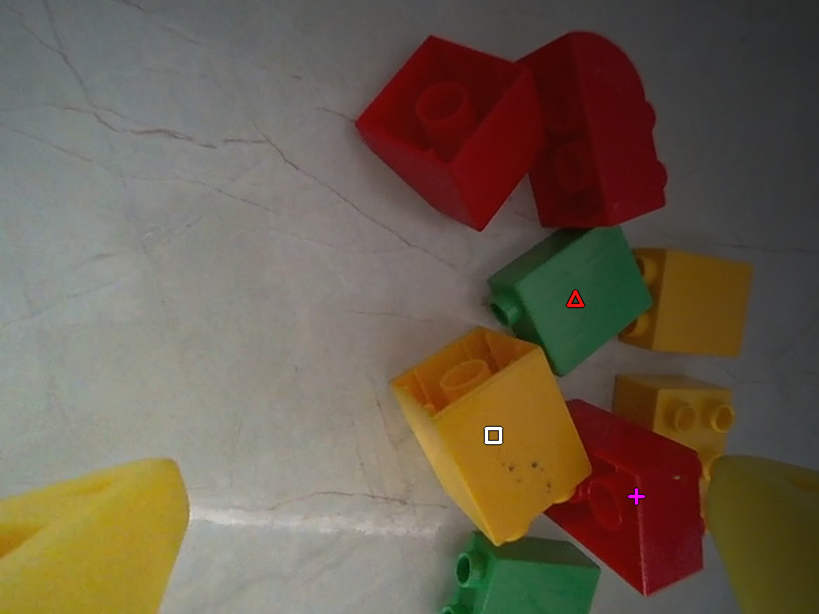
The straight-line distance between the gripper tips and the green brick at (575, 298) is 3 inches.
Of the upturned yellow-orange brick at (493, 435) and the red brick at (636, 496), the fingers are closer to the upturned yellow-orange brick.
